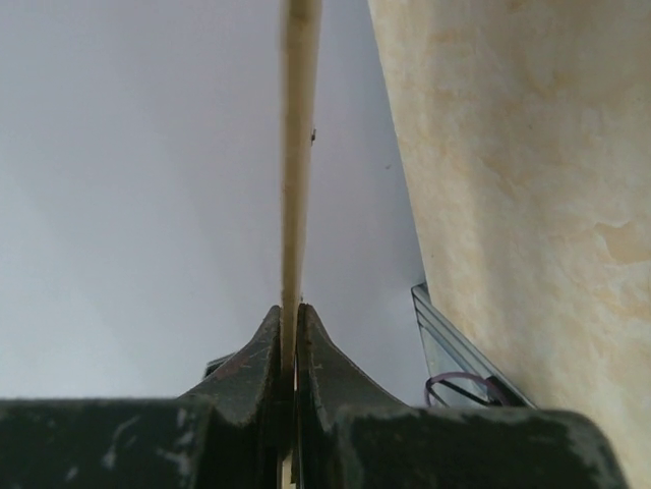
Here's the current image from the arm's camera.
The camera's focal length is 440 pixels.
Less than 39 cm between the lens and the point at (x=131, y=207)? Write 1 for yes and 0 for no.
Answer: 0
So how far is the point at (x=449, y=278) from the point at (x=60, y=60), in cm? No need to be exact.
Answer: 53
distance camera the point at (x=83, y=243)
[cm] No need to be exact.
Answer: 56
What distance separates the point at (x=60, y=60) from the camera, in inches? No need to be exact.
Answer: 19
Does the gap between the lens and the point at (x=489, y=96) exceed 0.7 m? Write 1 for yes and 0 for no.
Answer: 0
